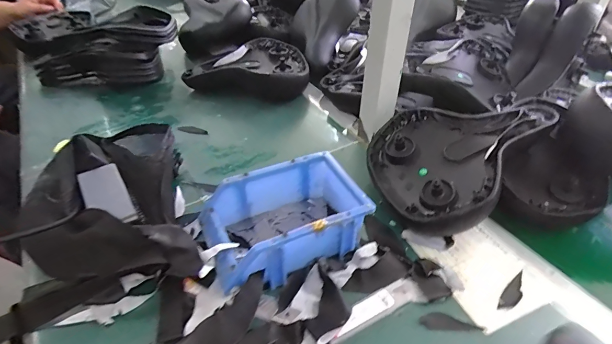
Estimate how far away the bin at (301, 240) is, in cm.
44.5
